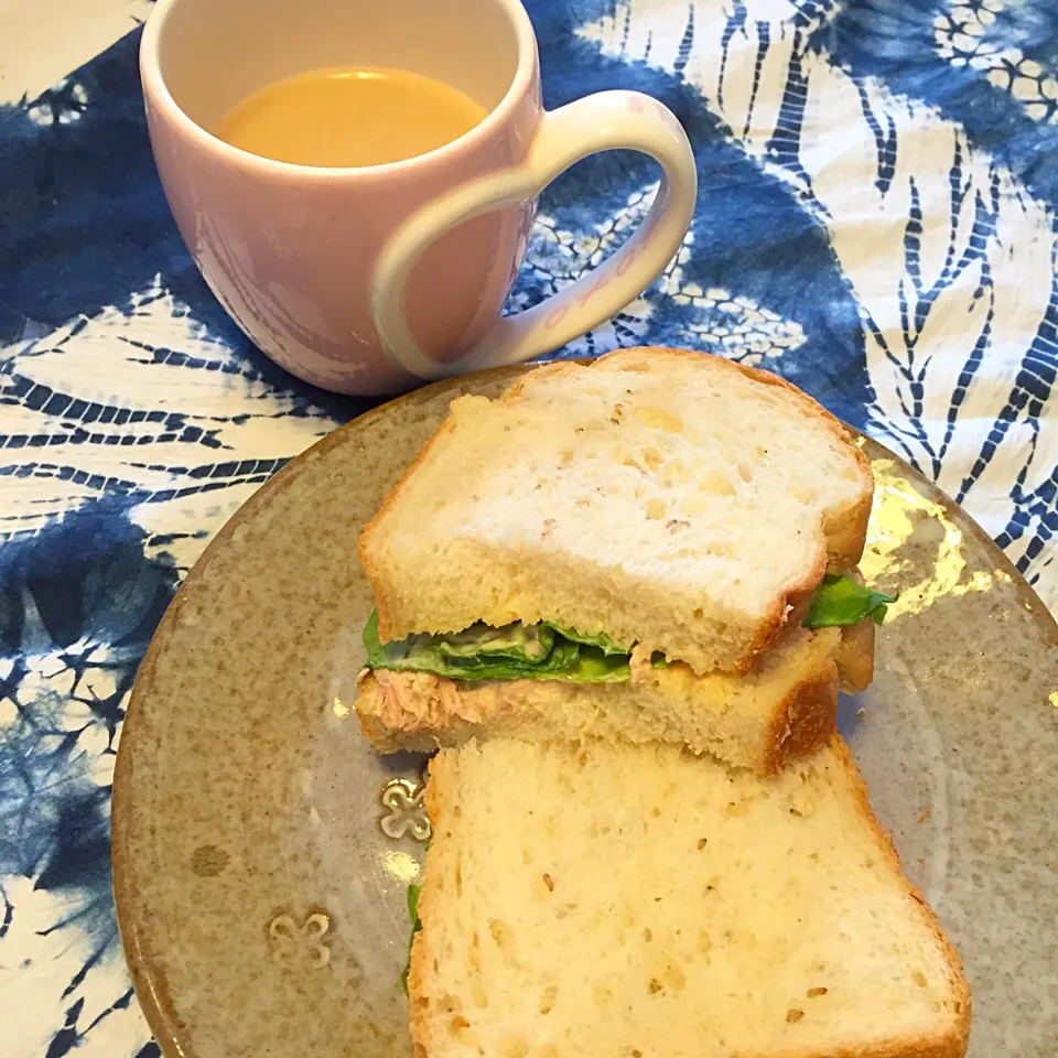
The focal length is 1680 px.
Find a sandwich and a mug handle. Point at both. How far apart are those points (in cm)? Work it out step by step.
Sandwich: pixel (625, 565), depth ≈ 35.8 cm
Mug handle: pixel (526, 184), depth ≈ 37.4 cm
Difference across the image ≈ 8.7 cm
Depth difference = 37.4 − 35.8 = 1.6 cm
Total distance = √(difference across the image² + depth difference²) = √(8.7² + 1.6²) = 8.8 cm
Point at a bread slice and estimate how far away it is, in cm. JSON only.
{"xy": [638, 709], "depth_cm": 36.6}
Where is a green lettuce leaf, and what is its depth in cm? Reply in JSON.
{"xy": [571, 645], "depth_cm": 37.0}
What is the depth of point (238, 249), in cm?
37.1
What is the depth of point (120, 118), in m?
0.474
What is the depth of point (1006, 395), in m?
0.446
